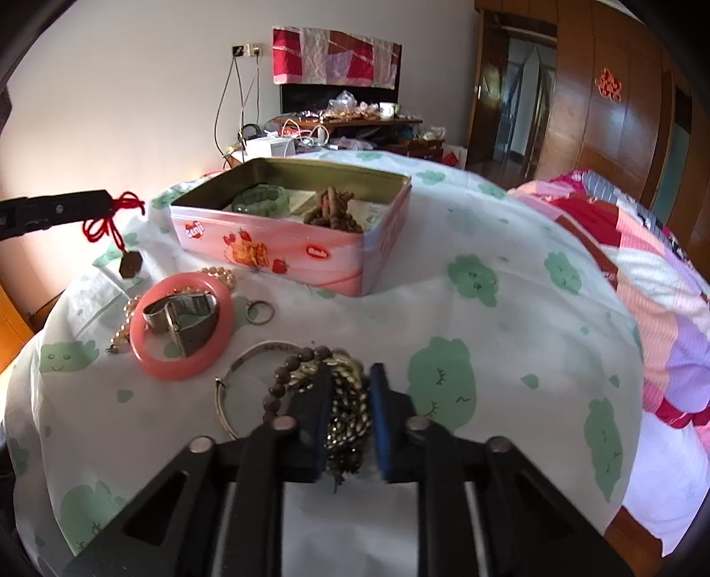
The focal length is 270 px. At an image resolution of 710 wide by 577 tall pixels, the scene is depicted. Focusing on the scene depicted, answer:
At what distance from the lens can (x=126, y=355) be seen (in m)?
0.13

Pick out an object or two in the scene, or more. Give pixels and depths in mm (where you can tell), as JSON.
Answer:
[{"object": "silver bangle", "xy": [231, 391]}, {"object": "red cord necklace", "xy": [109, 222]}, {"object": "pearl string", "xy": [124, 324]}, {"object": "pink bangle", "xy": [182, 331]}, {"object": "pink tin", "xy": [289, 253], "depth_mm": 180}, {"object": "small ring", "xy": [261, 312]}]

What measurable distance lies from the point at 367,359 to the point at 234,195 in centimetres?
25.3

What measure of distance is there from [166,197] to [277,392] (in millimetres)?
330

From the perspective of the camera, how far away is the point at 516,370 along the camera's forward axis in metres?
0.14

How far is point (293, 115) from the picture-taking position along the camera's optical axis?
120.9 cm

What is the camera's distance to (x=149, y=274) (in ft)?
0.62

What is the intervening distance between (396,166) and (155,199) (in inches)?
14.13

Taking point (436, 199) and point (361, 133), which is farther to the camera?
point (361, 133)

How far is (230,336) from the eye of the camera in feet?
0.51

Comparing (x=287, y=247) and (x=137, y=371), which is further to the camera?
(x=287, y=247)

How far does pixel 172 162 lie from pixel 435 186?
138.1 cm

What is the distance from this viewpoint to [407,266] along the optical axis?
0.21 metres

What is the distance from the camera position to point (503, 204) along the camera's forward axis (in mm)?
310

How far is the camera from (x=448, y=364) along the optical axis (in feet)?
0.48

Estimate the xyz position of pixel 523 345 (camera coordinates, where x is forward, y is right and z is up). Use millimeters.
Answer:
(152, 118, -28)

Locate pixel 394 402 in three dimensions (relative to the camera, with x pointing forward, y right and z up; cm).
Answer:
(8.7, 1.6, -3.4)

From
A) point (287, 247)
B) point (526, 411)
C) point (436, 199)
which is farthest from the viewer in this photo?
point (436, 199)
